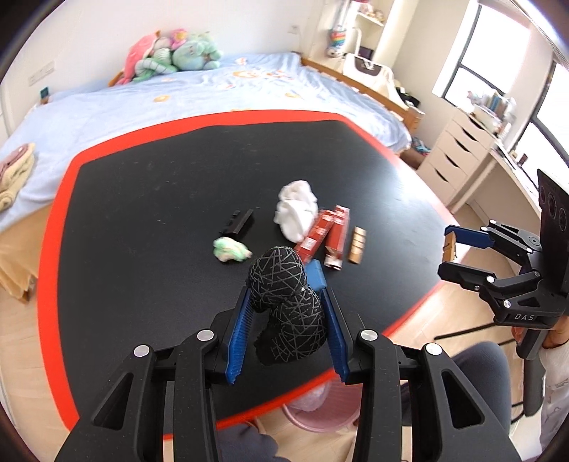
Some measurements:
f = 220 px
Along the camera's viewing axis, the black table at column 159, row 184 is 0.268 m out.
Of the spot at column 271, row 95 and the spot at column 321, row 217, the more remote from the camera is the spot at column 271, row 95.
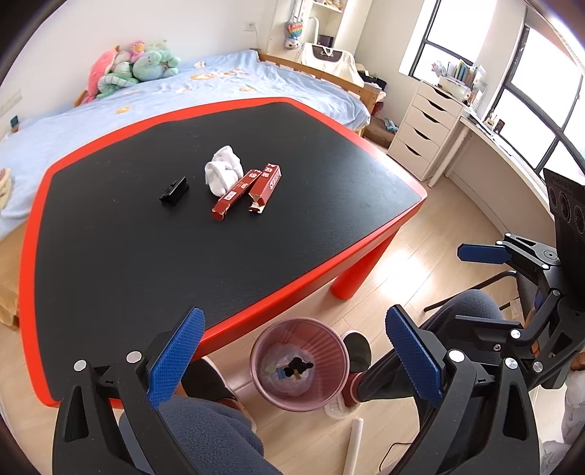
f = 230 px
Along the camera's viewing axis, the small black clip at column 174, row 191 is 0.250 m out.
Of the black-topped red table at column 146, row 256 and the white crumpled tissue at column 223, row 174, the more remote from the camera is the white crumpled tissue.
